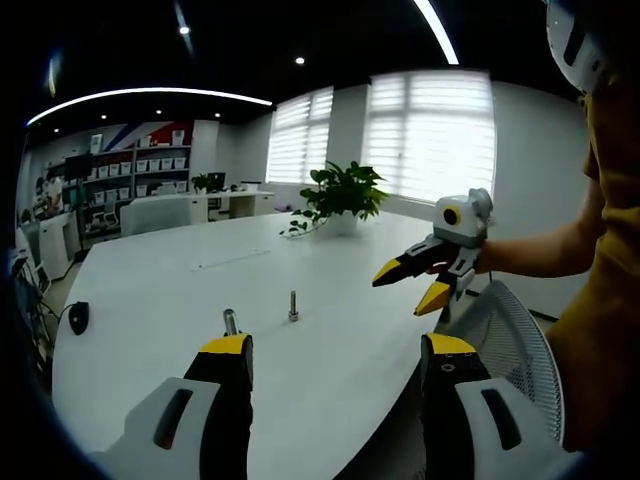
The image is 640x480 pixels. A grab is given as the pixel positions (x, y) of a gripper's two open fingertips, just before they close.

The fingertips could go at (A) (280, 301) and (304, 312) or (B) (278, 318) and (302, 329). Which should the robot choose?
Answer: A

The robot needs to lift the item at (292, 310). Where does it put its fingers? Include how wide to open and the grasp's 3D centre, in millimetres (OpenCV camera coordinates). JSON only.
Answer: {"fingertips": [[283, 301], [304, 310]], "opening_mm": 49, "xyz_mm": [-70, 113, 375]}

